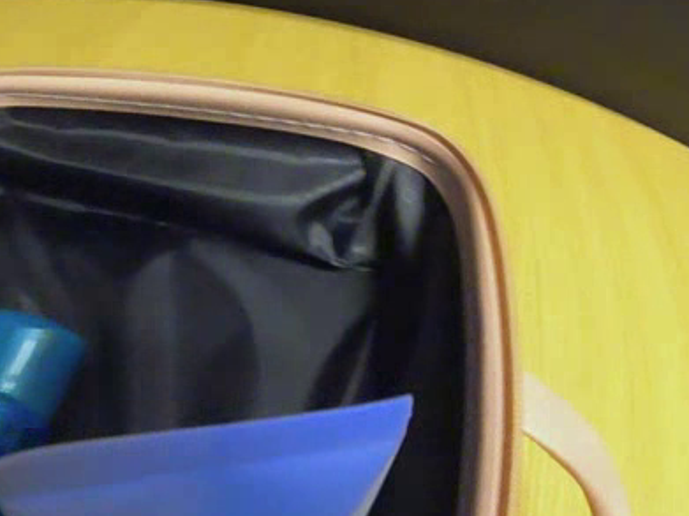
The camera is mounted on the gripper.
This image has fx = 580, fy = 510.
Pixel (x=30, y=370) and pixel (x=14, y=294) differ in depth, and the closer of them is pixel (x=30, y=370).
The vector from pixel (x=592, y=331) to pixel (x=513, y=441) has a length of 6.6 in.
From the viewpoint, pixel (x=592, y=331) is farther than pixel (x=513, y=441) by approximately 5.5 in.
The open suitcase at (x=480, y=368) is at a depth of 6.2 in.
